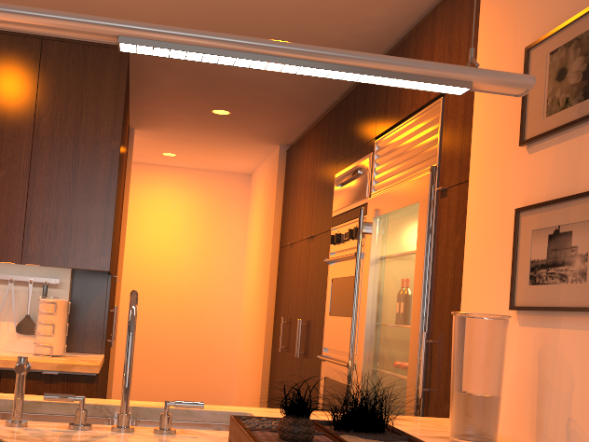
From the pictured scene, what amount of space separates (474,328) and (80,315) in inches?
117

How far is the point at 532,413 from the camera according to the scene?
2.26m

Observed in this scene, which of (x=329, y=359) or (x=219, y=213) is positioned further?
(x=219, y=213)

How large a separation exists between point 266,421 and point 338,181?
9.73ft

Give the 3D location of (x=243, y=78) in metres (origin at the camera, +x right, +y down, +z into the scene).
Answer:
(-0.30, -0.84, 4.95)

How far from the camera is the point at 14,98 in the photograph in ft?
13.9

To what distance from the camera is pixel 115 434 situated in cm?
189

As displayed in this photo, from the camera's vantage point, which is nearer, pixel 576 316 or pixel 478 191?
pixel 576 316

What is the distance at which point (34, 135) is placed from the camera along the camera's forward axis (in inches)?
167

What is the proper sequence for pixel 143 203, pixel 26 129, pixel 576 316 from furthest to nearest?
pixel 143 203
pixel 26 129
pixel 576 316

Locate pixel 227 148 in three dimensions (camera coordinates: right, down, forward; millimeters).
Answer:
(-571, -615, 7103)

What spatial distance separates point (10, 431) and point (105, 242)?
8.19ft

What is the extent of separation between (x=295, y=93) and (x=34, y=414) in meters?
3.22

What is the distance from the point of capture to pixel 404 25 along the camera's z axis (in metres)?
3.89

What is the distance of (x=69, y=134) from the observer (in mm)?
4284

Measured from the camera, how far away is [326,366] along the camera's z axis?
15.4 ft

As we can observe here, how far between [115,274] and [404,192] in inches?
106

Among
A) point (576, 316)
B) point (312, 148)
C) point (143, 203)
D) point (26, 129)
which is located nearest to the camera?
point (576, 316)

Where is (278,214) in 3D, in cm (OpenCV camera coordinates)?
(-13, -5, 674)

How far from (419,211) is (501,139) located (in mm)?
778

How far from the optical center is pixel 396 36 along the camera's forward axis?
4.04 m

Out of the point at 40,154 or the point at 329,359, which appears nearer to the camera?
the point at 40,154

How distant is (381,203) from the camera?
3.92 m
